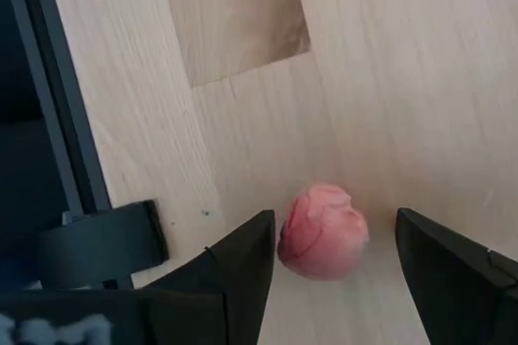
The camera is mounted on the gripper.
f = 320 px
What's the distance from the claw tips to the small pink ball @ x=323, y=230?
1.4cm.
